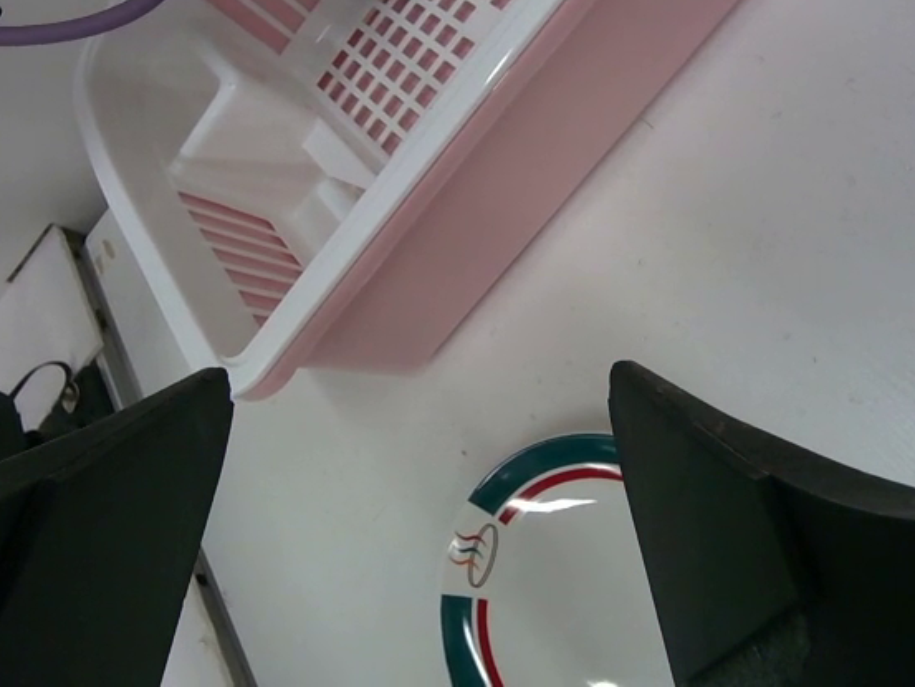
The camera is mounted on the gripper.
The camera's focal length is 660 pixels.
- Distance between end-effector fingertips and the pink dish rack seen at (333, 136)?
- 0.330 metres
